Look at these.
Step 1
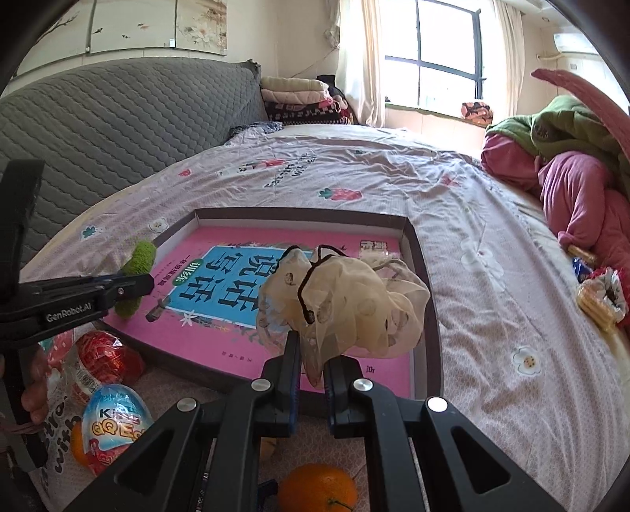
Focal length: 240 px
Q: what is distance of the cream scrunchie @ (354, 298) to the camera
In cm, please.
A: About 9.9 cm.
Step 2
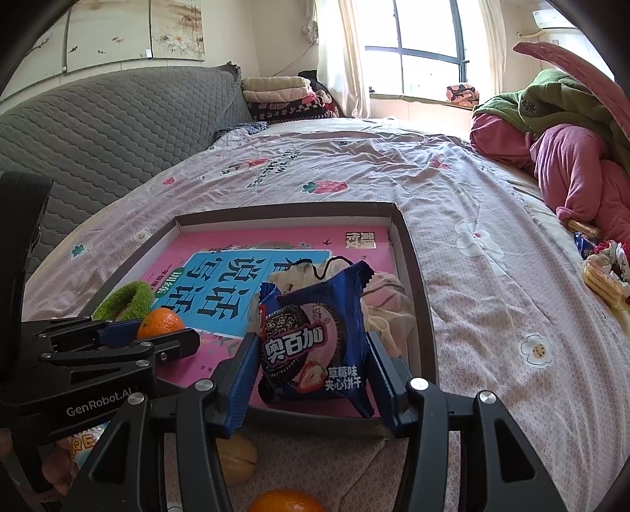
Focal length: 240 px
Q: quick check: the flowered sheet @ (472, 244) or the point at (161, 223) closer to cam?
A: The flowered sheet @ (472, 244).
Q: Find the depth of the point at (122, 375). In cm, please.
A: About 6.9 cm.
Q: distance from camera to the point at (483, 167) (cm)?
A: About 44.1 cm.
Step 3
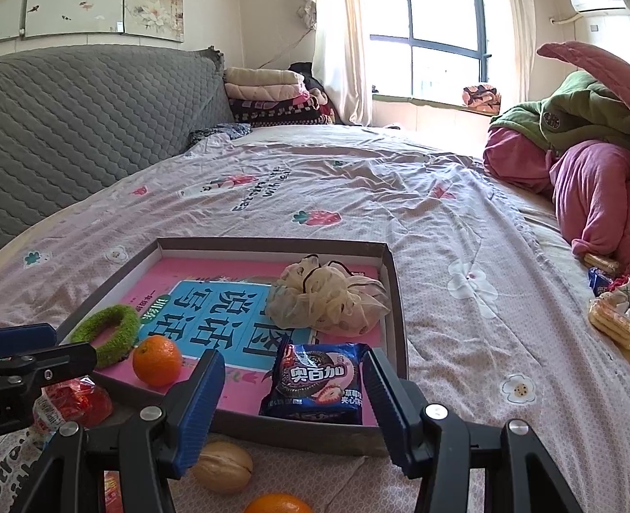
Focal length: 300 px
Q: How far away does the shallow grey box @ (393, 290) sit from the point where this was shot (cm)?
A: About 26.3 cm.
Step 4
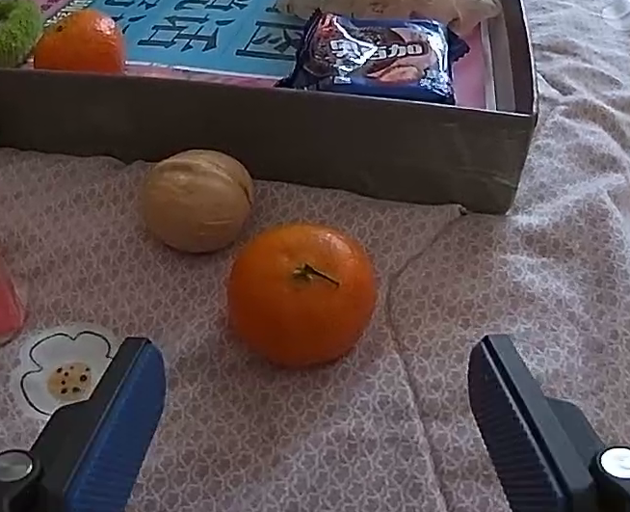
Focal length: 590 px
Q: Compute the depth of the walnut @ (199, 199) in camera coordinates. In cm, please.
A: About 16.8 cm.
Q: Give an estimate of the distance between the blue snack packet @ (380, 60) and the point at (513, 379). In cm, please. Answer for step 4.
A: About 13.7 cm.
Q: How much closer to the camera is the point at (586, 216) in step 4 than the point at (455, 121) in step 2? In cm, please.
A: 180.1 cm.
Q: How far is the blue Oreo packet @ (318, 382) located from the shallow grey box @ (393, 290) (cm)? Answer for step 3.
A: About 12.4 cm.
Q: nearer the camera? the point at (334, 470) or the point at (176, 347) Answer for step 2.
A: The point at (334, 470).
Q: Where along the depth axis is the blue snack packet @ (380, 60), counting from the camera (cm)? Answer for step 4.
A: About 20.0 cm.
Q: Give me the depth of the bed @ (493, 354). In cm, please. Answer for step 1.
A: About 15.3 cm.
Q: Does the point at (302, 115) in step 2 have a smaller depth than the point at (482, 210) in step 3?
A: Nope.
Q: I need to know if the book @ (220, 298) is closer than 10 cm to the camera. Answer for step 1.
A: Nope.
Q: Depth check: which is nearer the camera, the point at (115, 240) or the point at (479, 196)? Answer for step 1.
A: The point at (115, 240).
